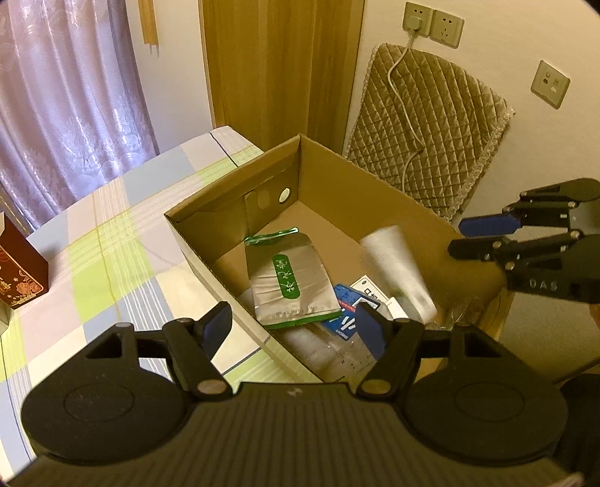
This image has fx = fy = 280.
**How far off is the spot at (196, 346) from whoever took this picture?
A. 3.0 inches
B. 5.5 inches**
A. 3.0 inches

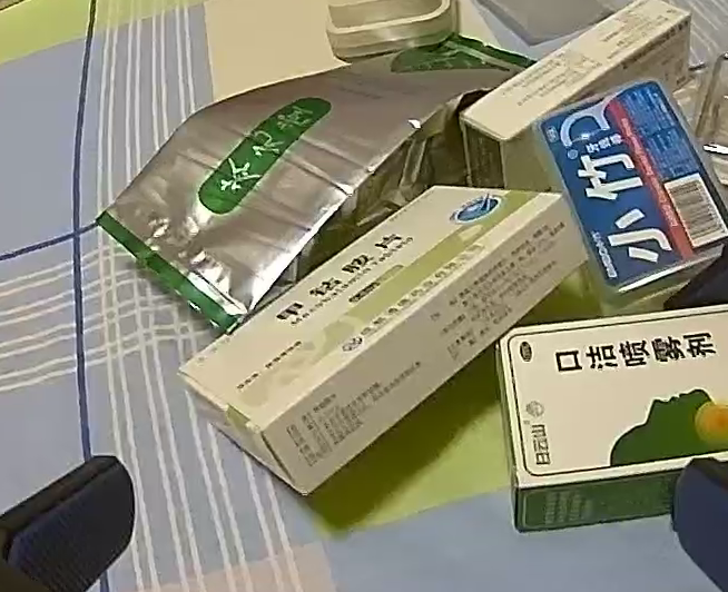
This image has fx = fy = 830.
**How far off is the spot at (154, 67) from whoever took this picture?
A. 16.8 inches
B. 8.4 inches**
A. 16.8 inches

